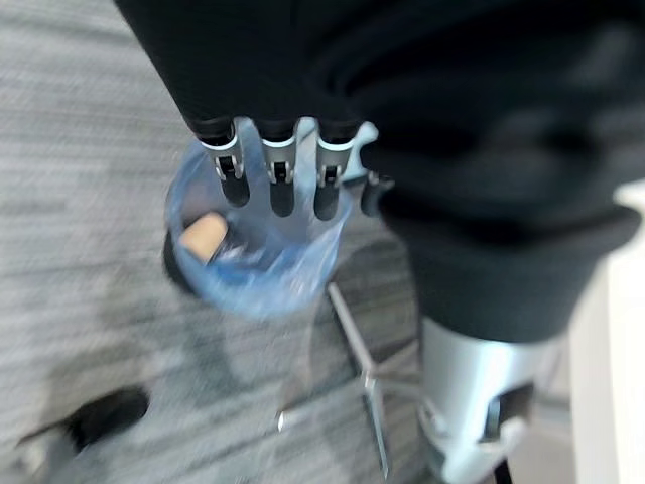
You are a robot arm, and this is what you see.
pixel column 89, row 201 depth from viewpoint (cm): 53
depth of pixel column 54, row 149 (cm): 52
depth reading for pixel column 99, row 88 (cm): 56
closest between pixel column 314, row 89 and pixel column 568, row 108: pixel column 568, row 108
pixel column 440, row 286 z-depth (cm): 7
